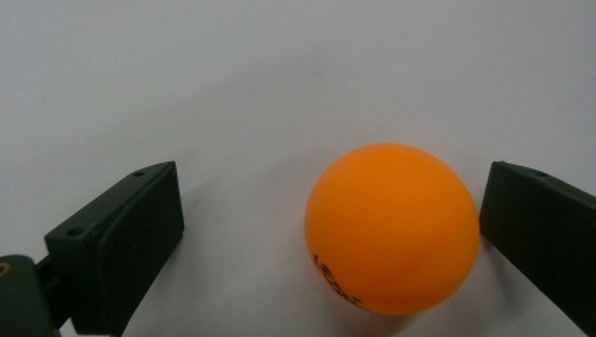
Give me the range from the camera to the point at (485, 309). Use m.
0.086 meters
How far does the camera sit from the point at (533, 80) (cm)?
11.9 centimeters
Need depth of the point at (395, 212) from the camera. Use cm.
6.1 centimeters
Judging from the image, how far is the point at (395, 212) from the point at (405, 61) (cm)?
8.6 centimeters
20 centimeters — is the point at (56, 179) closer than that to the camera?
yep
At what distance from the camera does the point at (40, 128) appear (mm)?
115 millimeters
